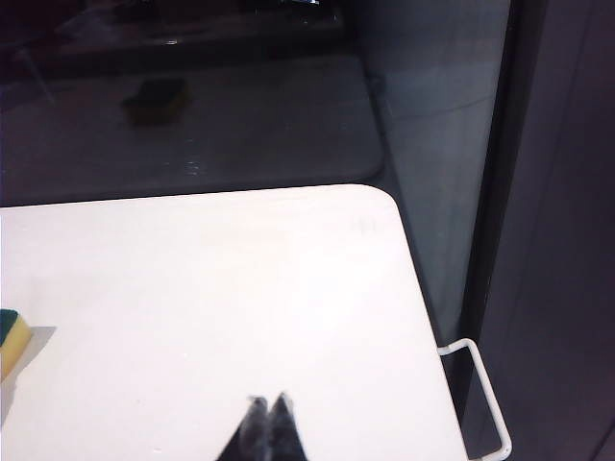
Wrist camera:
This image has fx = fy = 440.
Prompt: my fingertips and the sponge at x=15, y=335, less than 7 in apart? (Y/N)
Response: N.

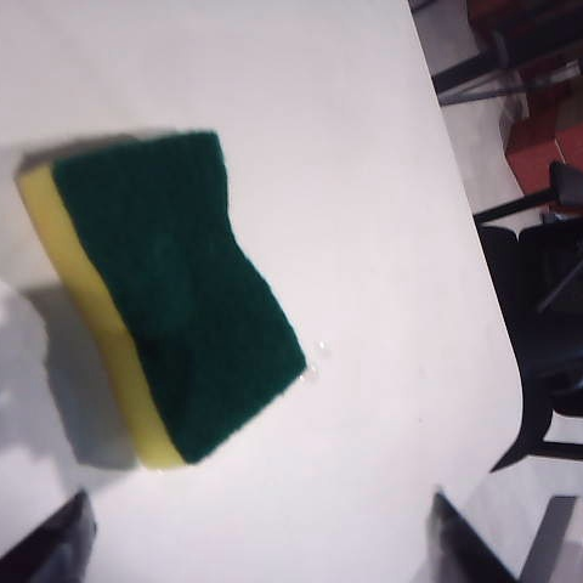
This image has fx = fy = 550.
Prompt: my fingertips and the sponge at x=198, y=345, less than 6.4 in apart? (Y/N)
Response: Y.

